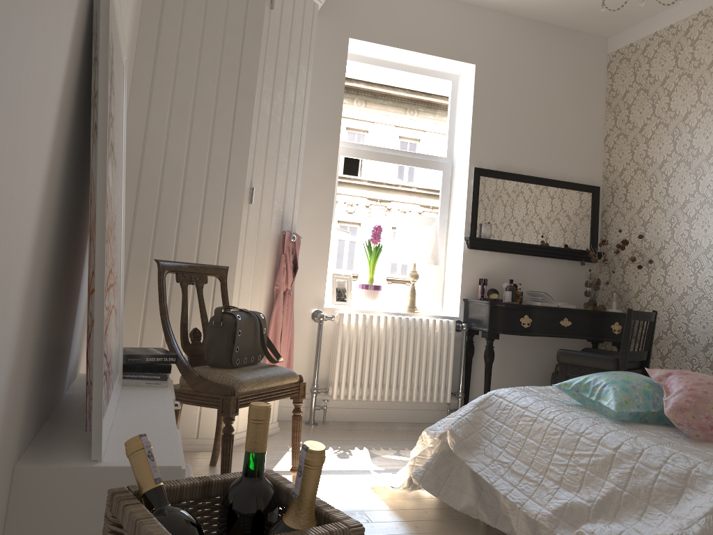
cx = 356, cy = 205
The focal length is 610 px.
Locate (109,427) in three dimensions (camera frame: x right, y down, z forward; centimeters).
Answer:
(-62, 56, 154)

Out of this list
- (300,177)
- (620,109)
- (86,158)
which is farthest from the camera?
(620,109)

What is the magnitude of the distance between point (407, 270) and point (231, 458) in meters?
2.33

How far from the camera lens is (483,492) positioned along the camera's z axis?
7.27 ft

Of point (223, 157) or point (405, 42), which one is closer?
point (223, 157)

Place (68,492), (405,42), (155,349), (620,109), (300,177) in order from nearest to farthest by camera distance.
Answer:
(68,492) < (155,349) < (300,177) < (405,42) < (620,109)

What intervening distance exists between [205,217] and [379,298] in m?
1.46

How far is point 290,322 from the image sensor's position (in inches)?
138

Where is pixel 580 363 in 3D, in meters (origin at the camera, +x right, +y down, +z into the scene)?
(1.27, 0.89, 3.47)

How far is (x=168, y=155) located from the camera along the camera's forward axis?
3.04m

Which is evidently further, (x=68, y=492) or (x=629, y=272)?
(x=629, y=272)

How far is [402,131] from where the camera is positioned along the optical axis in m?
4.47

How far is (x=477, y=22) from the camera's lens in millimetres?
4422

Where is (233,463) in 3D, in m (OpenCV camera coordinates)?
(-0.56, 1.18, 2.81)

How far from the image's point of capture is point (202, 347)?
268 cm

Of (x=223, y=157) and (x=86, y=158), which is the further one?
(x=223, y=157)

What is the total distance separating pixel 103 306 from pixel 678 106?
3.88 meters

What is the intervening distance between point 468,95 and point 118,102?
3.03 meters

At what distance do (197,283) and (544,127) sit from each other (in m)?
2.90

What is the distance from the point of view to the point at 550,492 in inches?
73.9

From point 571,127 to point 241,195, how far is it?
2681mm

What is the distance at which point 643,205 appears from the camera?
13.8 ft

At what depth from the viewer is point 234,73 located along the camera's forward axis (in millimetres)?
3184
